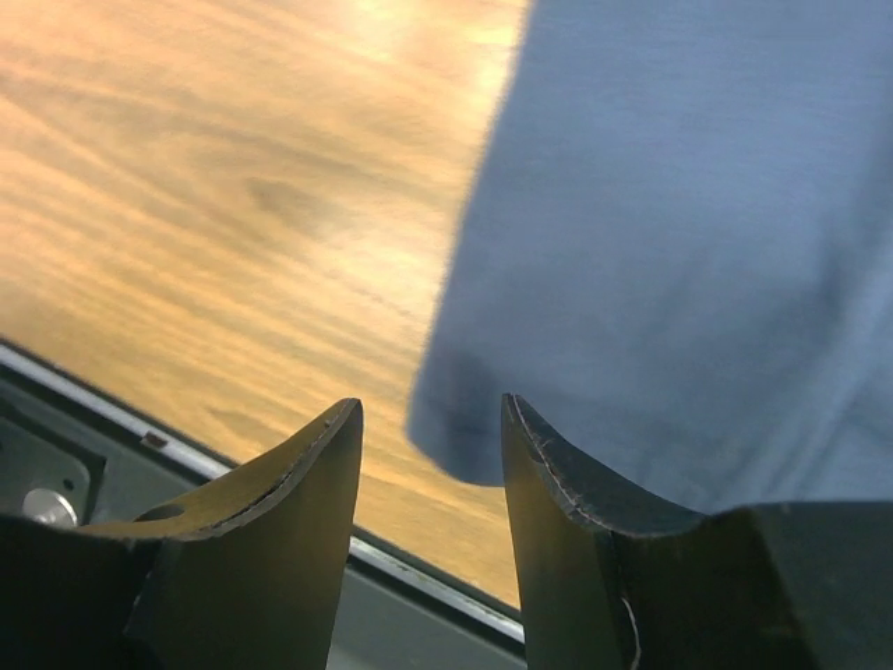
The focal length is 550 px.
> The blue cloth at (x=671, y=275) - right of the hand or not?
yes
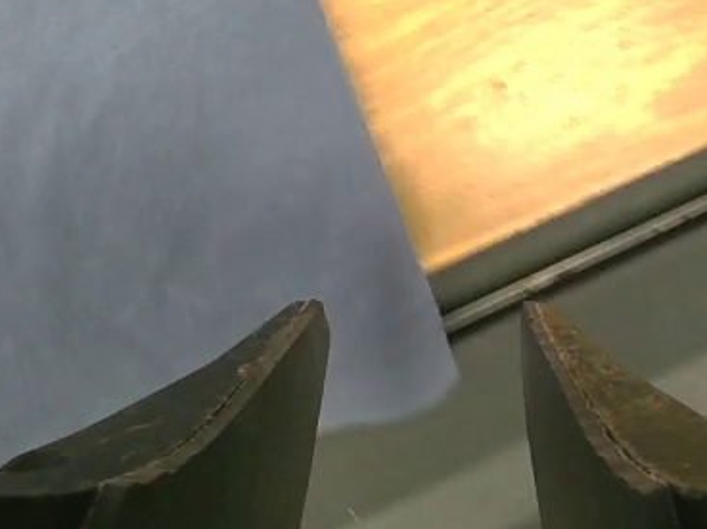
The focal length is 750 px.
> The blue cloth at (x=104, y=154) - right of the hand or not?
no
